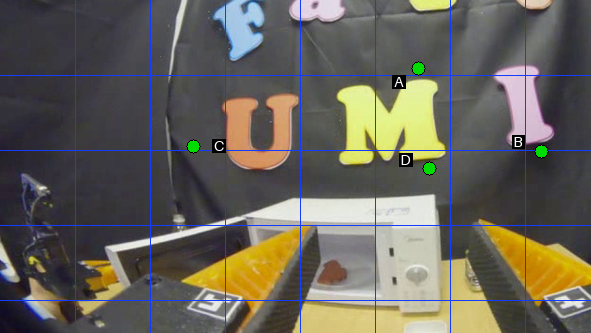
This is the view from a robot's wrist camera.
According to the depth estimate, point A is 0.900 m from the camera.
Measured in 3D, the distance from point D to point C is 0.874 m.
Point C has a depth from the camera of 1.158 m.
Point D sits 0.902 m from the camera.
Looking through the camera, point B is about 0.724 m away.
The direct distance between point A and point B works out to 0.530 m.
